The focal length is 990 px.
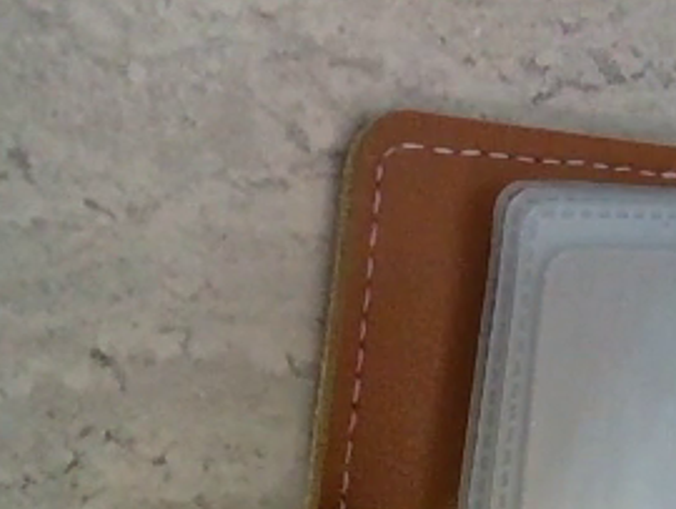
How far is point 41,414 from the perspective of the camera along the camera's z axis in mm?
83

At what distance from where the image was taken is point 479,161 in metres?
0.095

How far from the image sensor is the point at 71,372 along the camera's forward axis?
0.275 feet

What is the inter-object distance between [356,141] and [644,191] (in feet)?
0.096

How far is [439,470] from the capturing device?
9.7cm

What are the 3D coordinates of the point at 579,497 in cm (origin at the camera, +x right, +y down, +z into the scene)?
(2.3, 2.3, 9.5)

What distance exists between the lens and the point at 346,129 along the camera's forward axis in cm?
9.1

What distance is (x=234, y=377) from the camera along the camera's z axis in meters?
0.090

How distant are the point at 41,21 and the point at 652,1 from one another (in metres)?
0.064

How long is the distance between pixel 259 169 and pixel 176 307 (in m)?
0.014

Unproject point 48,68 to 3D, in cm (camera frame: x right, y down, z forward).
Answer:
(-2.3, -1.5, 7.8)

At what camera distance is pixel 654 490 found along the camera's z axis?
0.099 m

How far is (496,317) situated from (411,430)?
0.014 metres

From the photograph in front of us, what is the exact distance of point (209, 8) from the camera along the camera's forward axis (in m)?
0.083

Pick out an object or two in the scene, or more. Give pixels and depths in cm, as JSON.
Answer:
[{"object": "card holder", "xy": [406, 324], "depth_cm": 9.4}]
